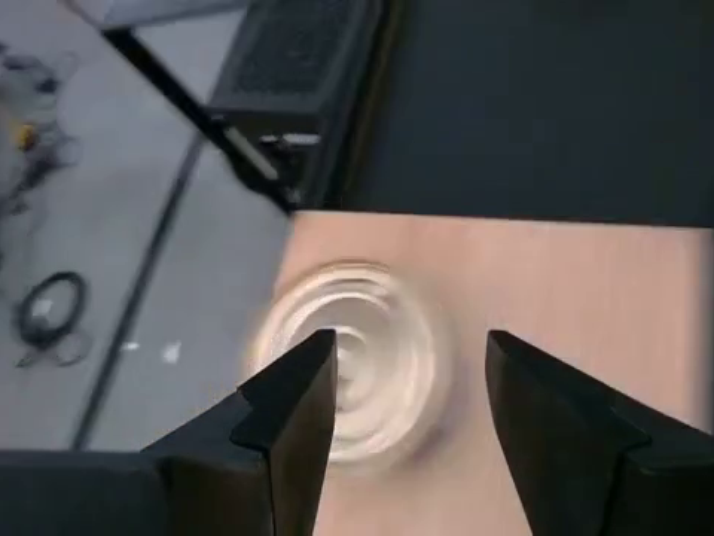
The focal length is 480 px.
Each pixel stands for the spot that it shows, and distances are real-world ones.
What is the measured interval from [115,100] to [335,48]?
80.27 inches

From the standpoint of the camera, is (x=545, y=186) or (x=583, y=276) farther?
(x=545, y=186)

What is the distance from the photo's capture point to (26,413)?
5.203ft

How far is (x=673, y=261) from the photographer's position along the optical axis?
0.19 m

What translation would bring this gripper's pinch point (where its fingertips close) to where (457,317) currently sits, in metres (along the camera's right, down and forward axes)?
(0.032, 0.002, 0.104)

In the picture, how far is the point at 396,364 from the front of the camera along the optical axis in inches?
8.49

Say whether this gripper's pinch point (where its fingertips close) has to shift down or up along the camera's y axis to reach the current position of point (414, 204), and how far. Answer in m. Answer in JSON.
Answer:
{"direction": "up", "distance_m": 0.059}

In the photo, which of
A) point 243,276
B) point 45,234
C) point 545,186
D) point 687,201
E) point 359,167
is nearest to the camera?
point 687,201

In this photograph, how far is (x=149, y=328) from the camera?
1508mm

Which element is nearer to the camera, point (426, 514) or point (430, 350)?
point (426, 514)

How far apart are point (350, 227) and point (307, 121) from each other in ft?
0.45

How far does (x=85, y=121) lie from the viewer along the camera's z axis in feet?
6.83

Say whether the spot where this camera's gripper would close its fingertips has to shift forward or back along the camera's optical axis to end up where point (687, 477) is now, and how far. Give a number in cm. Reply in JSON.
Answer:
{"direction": "back", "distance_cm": 6.2}

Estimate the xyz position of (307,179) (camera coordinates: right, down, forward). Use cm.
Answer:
(-3.2, -5.7, 31.5)

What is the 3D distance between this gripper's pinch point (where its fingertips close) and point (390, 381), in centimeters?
10.9

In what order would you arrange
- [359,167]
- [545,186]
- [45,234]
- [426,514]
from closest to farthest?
1. [426,514]
2. [545,186]
3. [359,167]
4. [45,234]

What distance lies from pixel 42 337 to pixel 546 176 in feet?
6.18

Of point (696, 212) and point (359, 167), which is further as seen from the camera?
point (359, 167)

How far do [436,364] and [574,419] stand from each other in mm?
143

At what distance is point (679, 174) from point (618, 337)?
0.12 m

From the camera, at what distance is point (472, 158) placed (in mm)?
294

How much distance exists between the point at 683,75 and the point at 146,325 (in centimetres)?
153.9

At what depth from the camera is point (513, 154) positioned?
28.4cm

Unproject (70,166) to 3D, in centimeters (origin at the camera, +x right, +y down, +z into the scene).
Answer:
(-117.9, -42.0, 200.6)

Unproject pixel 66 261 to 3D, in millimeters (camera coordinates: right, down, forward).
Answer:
(-1069, -24, 1789)

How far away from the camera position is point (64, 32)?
2.46 meters

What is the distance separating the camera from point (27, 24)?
266.2 centimetres
